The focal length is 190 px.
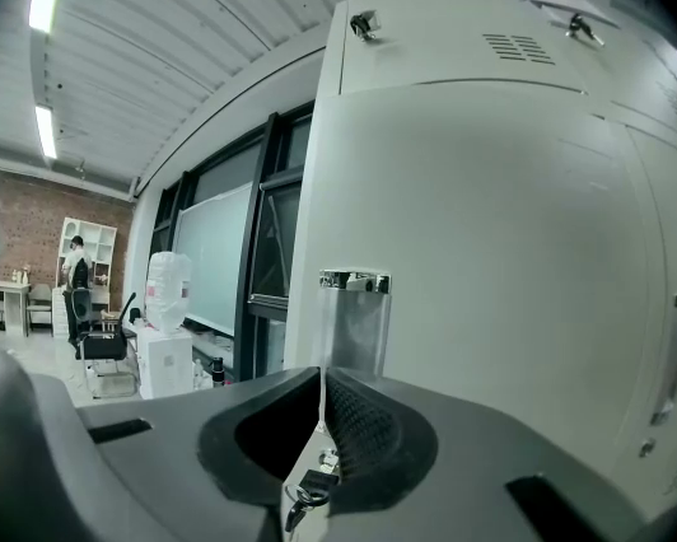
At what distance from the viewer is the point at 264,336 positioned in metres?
1.313

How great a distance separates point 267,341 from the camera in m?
1.341

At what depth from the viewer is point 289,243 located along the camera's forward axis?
1236mm

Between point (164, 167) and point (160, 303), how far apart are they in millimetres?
2447

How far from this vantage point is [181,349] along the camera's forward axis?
2.875 feet

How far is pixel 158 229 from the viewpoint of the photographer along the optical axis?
2266mm

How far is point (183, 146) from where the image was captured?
5.327ft

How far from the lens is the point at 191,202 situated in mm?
2047

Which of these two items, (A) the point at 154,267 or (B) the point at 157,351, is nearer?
(B) the point at 157,351

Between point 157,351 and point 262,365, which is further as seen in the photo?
point 262,365

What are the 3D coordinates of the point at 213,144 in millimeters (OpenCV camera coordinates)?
(-1335, -1391, 1623)

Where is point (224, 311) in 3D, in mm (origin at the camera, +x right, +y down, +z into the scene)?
(-930, 328, 1401)

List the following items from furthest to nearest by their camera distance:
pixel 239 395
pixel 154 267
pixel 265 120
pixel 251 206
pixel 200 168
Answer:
pixel 200 168
pixel 265 120
pixel 251 206
pixel 154 267
pixel 239 395

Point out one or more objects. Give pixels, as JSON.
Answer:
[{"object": "shiny metal catch", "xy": [355, 284]}]

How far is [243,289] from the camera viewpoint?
1161 millimetres

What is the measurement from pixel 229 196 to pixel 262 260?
0.846m

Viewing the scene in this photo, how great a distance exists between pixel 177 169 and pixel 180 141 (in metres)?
0.612

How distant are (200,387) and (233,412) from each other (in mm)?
1613
